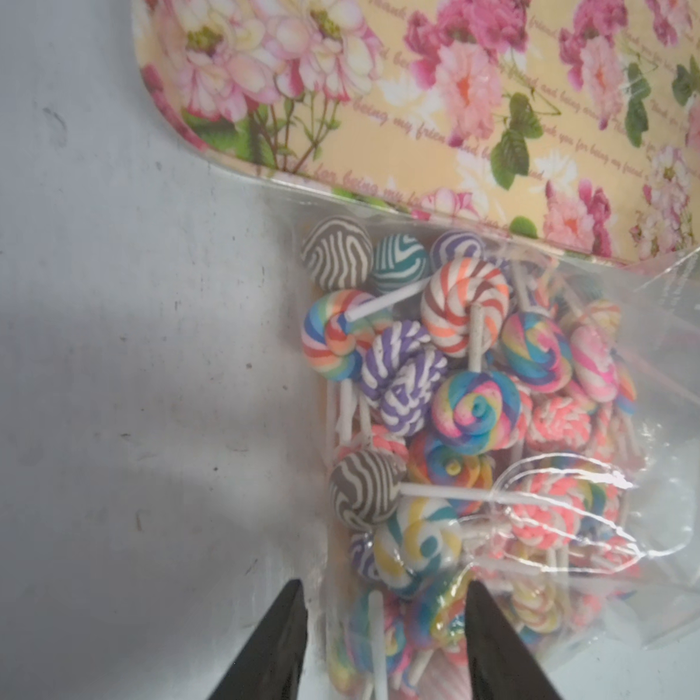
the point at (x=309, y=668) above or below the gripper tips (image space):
below
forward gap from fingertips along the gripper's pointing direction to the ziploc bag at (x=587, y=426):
5 centimetres
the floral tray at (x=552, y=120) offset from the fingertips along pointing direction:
13 centimetres
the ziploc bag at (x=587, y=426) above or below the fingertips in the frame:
above
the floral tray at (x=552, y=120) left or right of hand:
right
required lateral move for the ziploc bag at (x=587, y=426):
right
